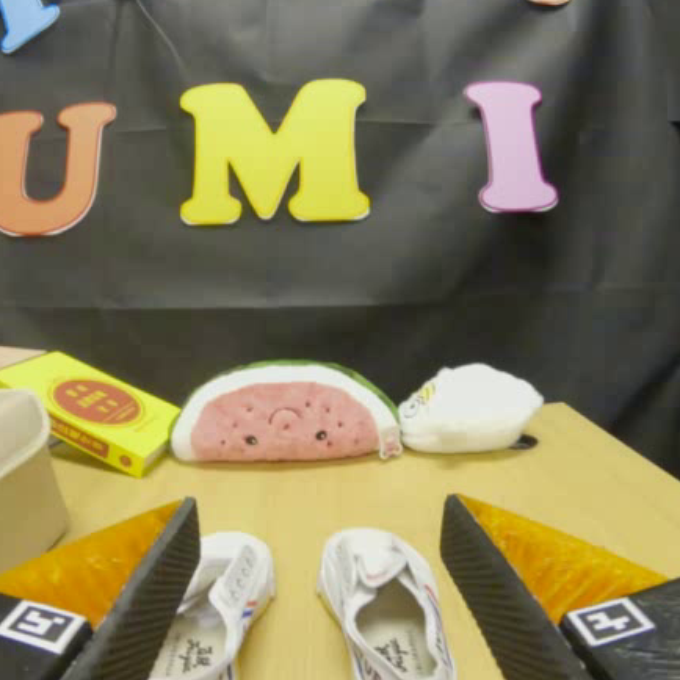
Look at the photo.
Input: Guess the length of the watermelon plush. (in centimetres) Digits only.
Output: 28
